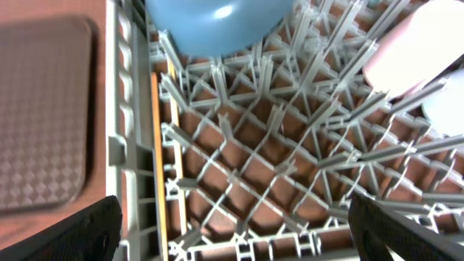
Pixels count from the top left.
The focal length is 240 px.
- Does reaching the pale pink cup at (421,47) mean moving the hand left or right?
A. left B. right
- B. right
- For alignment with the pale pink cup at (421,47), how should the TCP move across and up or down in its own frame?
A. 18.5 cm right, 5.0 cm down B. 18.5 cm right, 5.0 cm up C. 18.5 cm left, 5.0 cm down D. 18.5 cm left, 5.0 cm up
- B. 18.5 cm right, 5.0 cm up
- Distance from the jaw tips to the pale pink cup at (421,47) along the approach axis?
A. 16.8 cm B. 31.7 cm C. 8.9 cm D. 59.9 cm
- A. 16.8 cm
